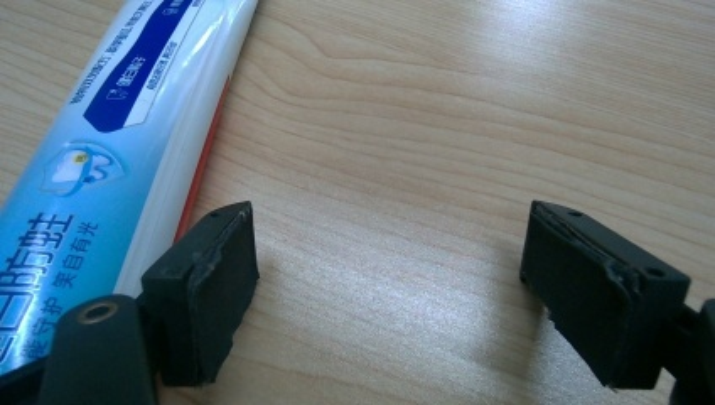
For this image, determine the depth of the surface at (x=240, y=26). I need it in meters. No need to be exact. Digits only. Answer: 0.14
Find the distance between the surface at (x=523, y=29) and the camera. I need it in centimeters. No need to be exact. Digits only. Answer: 16
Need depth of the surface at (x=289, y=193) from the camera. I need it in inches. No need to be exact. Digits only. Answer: 5
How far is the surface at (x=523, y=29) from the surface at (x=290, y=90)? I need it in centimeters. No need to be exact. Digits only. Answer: 10
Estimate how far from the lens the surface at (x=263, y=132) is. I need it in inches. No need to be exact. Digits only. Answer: 5
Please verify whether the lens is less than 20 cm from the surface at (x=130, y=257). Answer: Yes.
